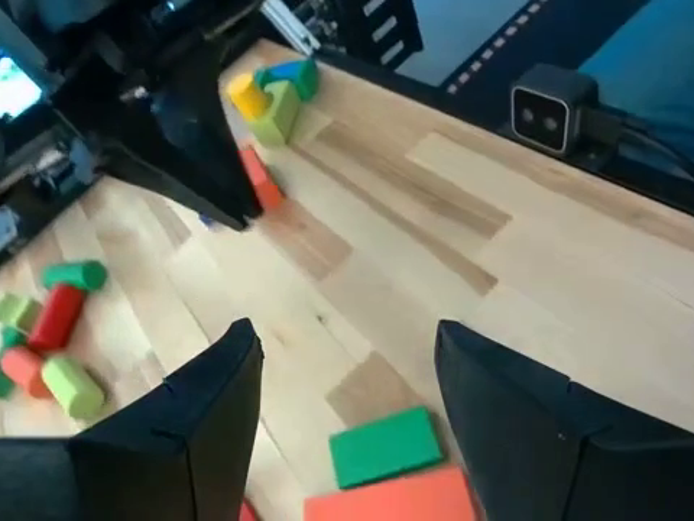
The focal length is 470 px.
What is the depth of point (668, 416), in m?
0.224
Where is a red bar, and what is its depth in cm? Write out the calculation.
Location: (61, 311)
Endpoints: (43, 352), (72, 287)
Apparent size = √((72 - 43)² + (352 - 287)²) = 71 px
Real size ≈ 6.5 cm
Distance = focal length · real size / apparent size = 470 · 6.5 / 71 = 43.0 cm
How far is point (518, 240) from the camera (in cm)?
30.6
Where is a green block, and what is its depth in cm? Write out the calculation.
Location: (389, 447)
Endpoints: (335, 464), (434, 432)
Apparent size = √((434 - 335)² + (464 - 432)²) = 104 px
Real size ≈ 5.9 cm
Distance = focal length · real size / apparent size = 470 · 5.9 / 104 = 26.7 cm
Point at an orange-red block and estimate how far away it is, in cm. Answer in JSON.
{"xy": [19, 362], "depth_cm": 41.7}
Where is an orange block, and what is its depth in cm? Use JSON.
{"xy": [427, 497], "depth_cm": 23.7}
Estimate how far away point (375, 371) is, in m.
0.301
